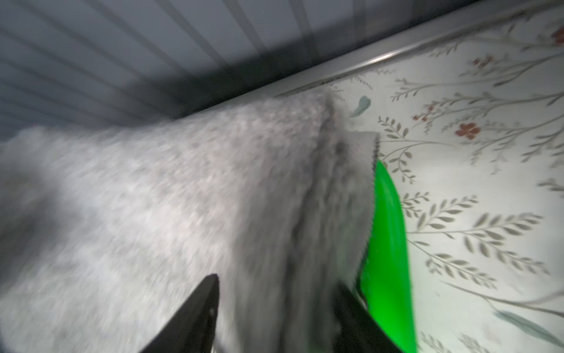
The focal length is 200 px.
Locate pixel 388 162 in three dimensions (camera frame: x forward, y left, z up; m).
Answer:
(0.194, -0.112, 0.010)

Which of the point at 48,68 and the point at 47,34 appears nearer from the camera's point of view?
the point at 47,34

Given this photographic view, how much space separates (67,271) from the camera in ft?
0.446

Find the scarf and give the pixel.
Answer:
[182,199]

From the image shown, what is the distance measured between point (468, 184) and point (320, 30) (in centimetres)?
18.5

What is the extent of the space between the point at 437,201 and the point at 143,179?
0.747ft

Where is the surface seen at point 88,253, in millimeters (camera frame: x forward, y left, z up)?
(133, 126, -50)

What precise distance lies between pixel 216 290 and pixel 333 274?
53 millimetres

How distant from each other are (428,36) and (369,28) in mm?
60

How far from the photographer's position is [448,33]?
192mm

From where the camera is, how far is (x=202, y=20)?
185mm

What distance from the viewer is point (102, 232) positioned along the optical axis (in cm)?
13.0

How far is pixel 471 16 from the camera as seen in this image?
0.180 m

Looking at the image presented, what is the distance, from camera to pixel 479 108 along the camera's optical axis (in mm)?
170

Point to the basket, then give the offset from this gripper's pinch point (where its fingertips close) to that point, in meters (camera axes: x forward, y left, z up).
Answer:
(387, 244), offset (0.006, -0.057, 0.017)

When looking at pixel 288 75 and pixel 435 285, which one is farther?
pixel 288 75

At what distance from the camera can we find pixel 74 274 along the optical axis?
0.445ft

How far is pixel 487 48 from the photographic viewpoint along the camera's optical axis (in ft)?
0.574

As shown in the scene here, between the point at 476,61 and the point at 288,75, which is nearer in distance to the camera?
the point at 476,61
